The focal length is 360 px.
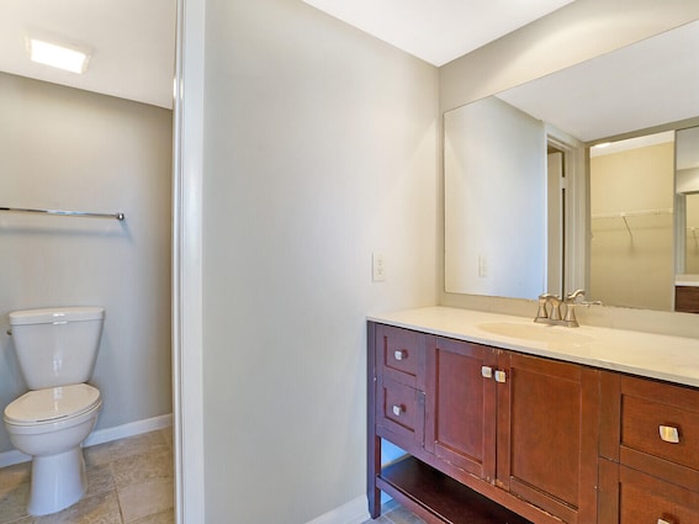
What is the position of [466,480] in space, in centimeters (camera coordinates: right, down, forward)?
(42, 78, 127)

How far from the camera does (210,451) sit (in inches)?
50.1

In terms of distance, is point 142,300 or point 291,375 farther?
point 142,300

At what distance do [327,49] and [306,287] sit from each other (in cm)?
104

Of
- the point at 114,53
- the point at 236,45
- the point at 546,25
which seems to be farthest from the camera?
the point at 114,53

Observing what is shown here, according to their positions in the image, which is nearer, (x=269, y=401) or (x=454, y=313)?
(x=269, y=401)

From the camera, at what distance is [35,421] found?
5.27 ft

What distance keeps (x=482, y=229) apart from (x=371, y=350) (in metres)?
0.88

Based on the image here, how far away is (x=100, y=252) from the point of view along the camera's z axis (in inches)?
90.4

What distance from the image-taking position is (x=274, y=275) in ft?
4.65

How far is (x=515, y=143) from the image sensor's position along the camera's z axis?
1.79 meters

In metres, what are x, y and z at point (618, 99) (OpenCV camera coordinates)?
(1.09, -0.66, 1.42)

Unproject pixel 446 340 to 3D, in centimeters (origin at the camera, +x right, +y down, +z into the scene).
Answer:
(37, 30, 133)

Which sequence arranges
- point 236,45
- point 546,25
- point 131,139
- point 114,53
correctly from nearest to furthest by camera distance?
point 236,45 < point 546,25 < point 114,53 < point 131,139

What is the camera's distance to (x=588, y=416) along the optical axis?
0.97m

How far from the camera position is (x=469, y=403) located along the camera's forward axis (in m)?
1.26

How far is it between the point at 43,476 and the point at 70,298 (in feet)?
3.17

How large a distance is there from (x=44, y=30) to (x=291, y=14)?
1200mm

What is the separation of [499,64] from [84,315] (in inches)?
104

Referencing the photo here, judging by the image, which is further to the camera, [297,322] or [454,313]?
[454,313]

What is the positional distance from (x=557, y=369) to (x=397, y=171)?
1.16 m

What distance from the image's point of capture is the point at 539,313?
1.57 metres

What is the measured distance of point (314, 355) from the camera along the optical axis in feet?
5.02
